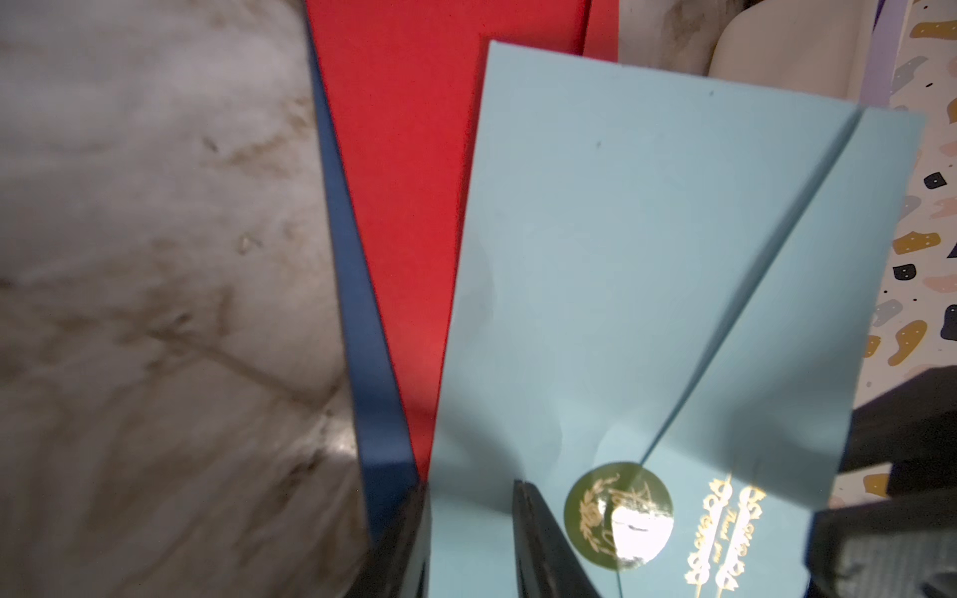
Checking alignment with the light blue envelope seen at (x=683, y=213): does the arm go left or right? Pretty sure it's right.
Sideways move to line up with the green seal, please. Report lengths in cm. Best guess: 4.1 cm right.
How much do I need to move up or down, in my own frame, to center the gripper on the light blue envelope seen at (x=683, y=213)? Report lengths in cm. 7.0 cm up relative to the gripper axis.
